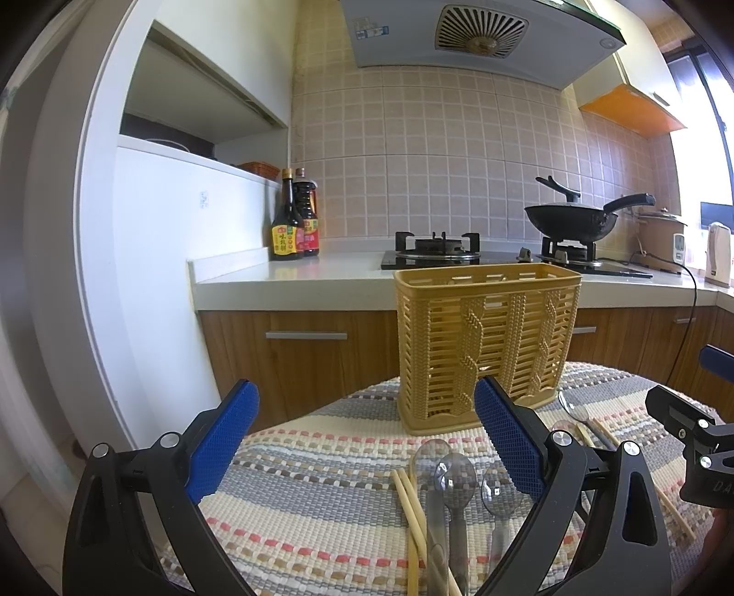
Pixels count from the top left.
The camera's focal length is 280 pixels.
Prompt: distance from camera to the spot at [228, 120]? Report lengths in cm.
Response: 71.8 centimeters.

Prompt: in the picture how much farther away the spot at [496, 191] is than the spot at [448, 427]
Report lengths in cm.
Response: 65.9 centimeters.

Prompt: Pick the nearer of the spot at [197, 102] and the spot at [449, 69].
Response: The spot at [197, 102].

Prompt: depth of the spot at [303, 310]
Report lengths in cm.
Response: 44.6 centimeters.

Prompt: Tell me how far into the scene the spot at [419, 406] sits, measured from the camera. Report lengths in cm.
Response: 23.8 centimeters.

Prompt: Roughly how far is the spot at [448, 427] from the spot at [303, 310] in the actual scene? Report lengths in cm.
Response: 29.2 centimeters.

